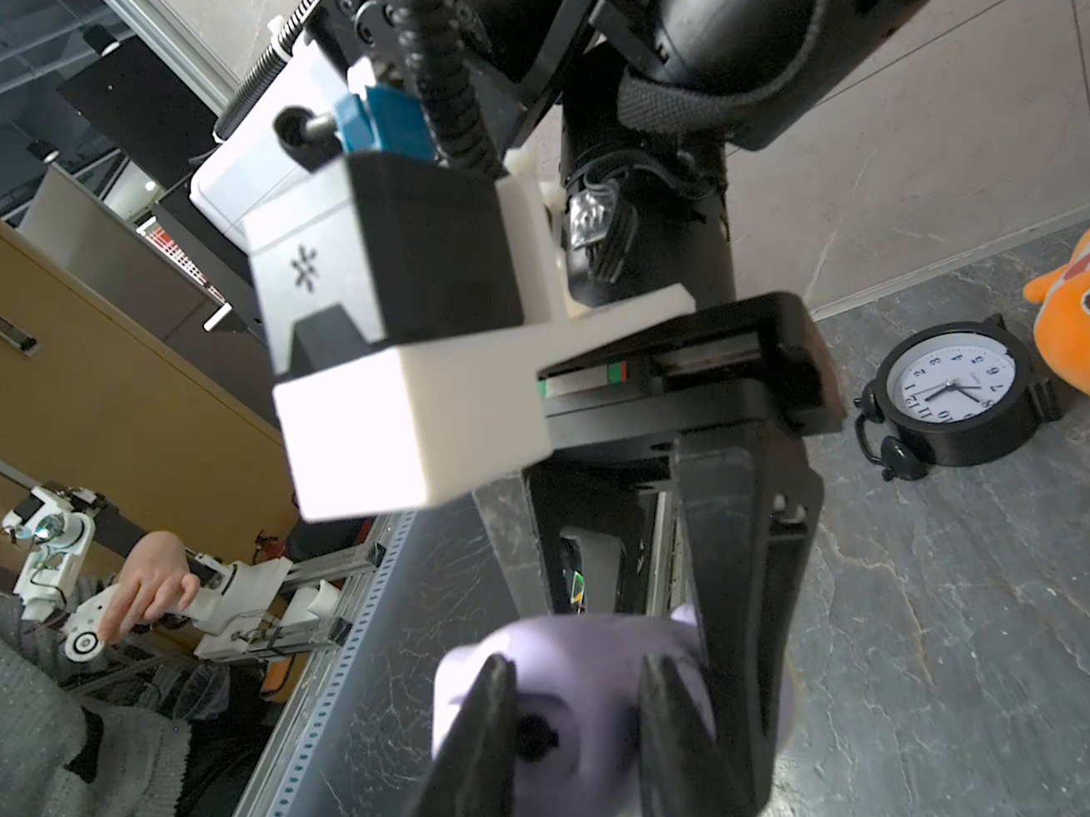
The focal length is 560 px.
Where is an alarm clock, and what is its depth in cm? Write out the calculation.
Pixel: (961, 390)
Opposite edges: (930, 328), (970, 465)
Size in the image = sqrt((970 - 930)^2 + (465 - 328)^2) = 143 px
Actual size: about 10.9 cm
Depth = focal length * actual size / size in the image = 560 * 10.9 / 143 = 42.7 cm
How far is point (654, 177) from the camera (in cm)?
16.9
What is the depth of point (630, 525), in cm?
18.4
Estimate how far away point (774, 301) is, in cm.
13.3
